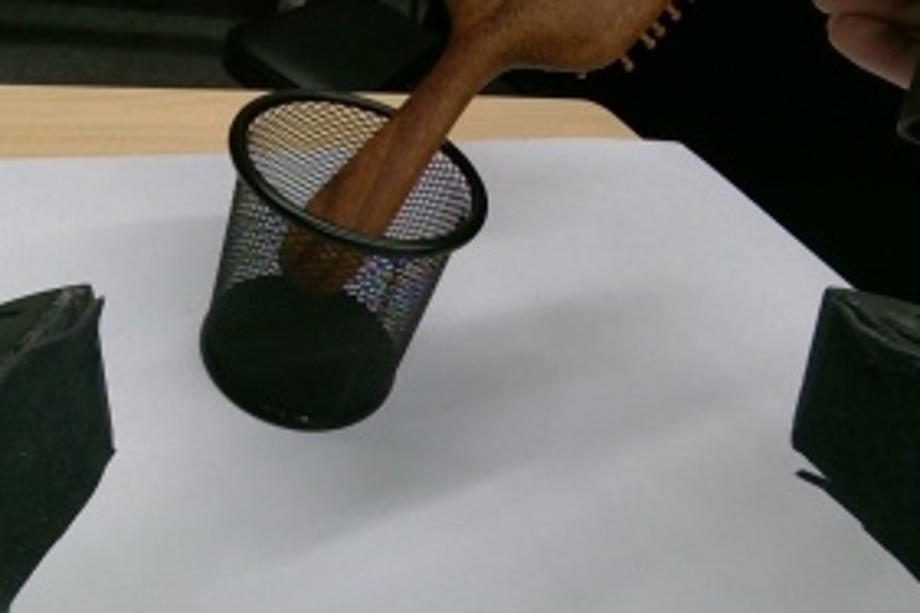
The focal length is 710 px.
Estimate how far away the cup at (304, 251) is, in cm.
24.3
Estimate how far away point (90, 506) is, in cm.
22.7
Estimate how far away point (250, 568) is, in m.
0.231
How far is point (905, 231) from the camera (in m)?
0.739
